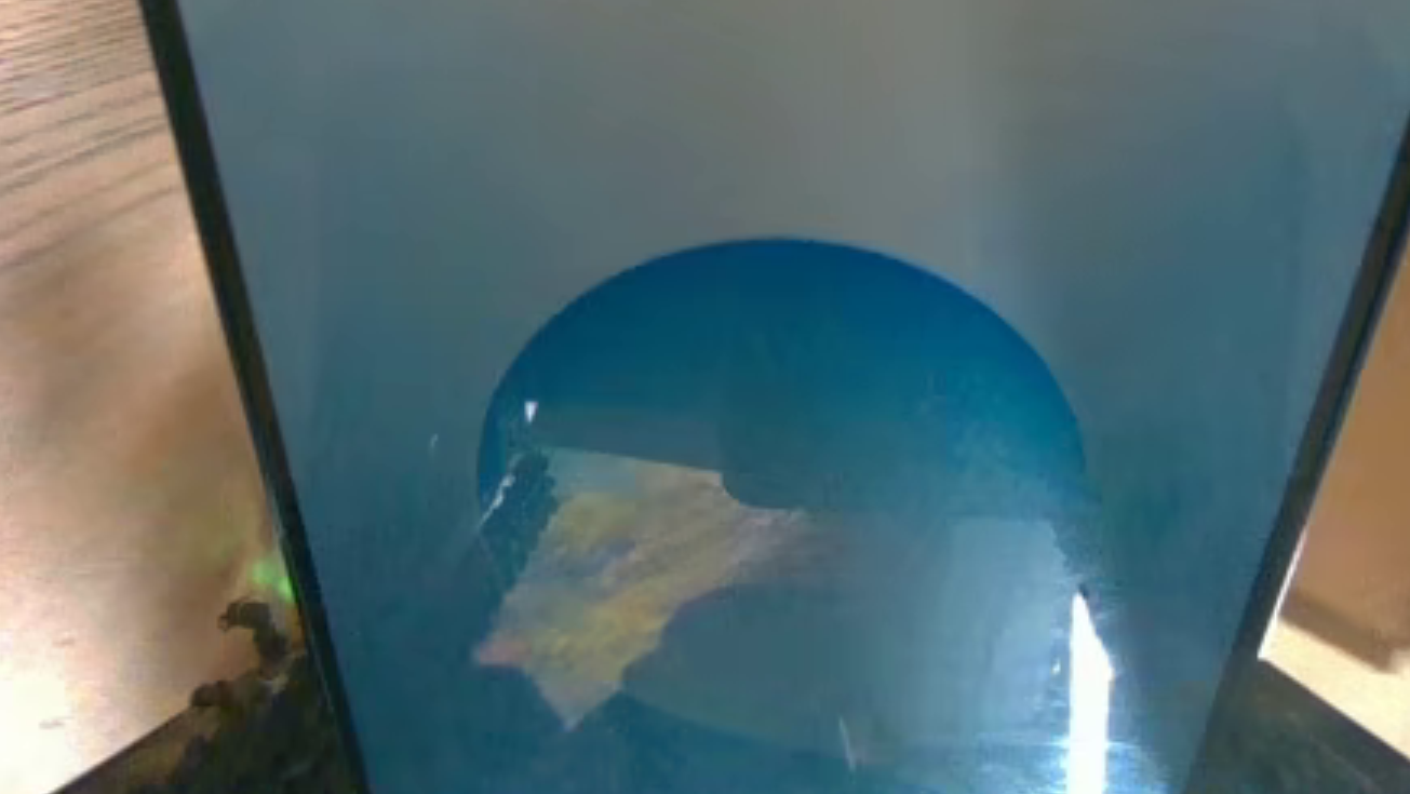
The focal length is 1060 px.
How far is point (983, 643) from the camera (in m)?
0.083
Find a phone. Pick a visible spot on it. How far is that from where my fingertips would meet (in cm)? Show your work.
Where the fingertips would meet: pixel (781, 704), depth ~ 9.5 cm
Phone: pixel (808, 115), depth ~ 6.5 cm
Ahead = object depth - fingertip depth = 6.5 - 9.5 = -3.0 cm
Right of the fingertips ~ 0.2 cm
Down from the fingertips ~ -4.7 cm
Total distance = sqrt(ahead**2 + right**2 + down**2) = sqrt((-3.0)**2 + 0.2**2 + (-4.7)**2) = 5.6 cm
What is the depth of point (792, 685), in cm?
8.5
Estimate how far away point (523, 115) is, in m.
0.065
